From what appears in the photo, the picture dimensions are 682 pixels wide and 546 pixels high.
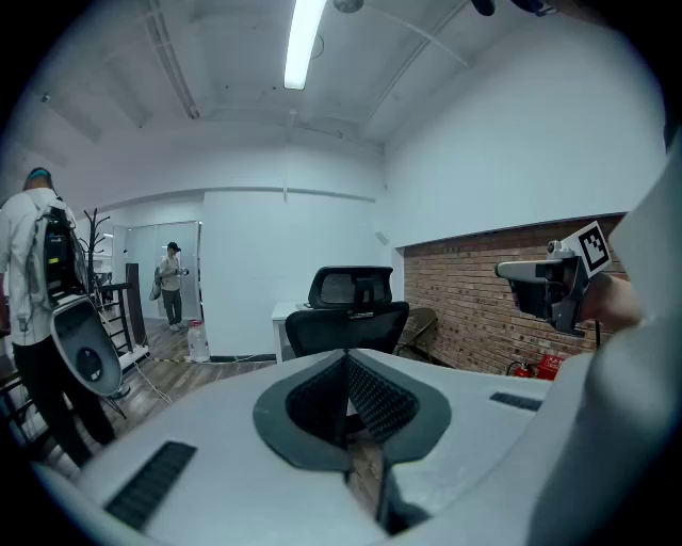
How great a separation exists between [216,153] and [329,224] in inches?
72.11

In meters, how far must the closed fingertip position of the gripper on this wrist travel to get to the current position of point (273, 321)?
1.39

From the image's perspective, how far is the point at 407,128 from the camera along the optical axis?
1676mm

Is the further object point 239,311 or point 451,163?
point 239,311

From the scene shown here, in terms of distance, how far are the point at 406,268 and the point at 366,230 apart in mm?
786

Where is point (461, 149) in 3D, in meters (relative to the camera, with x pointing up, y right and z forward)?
(1.161, 1.133, 1.092)

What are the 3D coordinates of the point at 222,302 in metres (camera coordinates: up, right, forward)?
(-0.365, -1.451, 1.670)

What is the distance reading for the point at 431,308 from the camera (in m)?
1.74

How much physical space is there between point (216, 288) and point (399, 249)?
2.46 metres

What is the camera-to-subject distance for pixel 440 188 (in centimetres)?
141.3

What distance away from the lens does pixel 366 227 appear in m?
2.22

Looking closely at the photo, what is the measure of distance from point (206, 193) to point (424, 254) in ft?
9.36

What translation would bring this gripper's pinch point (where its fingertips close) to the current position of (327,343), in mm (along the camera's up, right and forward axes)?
(-219, -63, 469)

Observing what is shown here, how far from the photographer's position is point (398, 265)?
2.25 m

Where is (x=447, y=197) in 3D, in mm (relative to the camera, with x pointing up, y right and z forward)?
(747, 1050, 1364)

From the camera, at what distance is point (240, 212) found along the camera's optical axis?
1.70 metres

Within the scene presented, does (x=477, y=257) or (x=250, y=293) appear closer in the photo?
(x=477, y=257)

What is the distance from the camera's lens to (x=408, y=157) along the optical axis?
1.77 meters

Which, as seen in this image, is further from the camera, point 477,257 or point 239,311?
point 239,311

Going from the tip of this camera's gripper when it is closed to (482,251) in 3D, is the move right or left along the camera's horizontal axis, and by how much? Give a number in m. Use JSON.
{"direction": "right", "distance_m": 1.252}

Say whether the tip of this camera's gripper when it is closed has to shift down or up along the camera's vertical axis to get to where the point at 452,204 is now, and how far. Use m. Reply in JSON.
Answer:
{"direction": "up", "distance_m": 0.714}

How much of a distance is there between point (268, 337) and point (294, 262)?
101.1cm

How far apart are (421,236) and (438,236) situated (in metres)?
0.24

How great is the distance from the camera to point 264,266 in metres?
1.83

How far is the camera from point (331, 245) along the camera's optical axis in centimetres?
207.6
